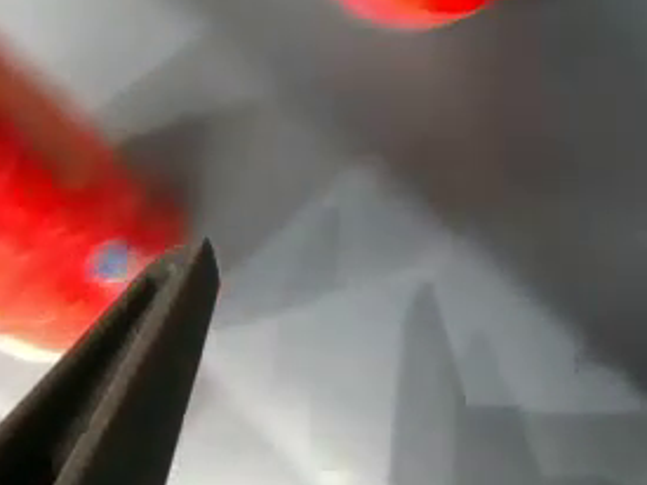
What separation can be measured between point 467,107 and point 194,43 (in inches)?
4.28

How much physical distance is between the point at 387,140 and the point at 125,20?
0.114 metres

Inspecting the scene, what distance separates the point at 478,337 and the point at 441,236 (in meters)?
0.040

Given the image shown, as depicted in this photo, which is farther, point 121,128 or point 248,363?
point 121,128

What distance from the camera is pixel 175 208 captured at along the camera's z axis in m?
0.290

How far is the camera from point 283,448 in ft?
0.823

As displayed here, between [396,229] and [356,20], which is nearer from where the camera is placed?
[396,229]

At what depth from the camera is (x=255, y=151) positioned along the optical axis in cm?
29.5

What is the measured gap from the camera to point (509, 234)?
0.888ft

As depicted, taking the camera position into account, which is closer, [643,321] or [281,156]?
[643,321]

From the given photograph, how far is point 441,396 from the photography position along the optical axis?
0.251m

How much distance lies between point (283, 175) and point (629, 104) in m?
0.134

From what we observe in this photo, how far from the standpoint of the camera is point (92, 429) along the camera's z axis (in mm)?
89

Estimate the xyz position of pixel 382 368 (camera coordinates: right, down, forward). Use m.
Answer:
(0.020, 0.042, 0.258)

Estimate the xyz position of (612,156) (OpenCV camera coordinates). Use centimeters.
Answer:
(10.8, -3.3, 27.7)

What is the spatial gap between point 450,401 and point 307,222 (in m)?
0.082

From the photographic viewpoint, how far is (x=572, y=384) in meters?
0.247

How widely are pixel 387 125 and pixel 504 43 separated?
59 mm

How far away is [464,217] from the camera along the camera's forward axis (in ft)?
0.903

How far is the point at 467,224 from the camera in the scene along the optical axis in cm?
27.4

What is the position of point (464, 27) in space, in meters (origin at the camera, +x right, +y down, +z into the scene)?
(0.057, -0.086, 0.306)
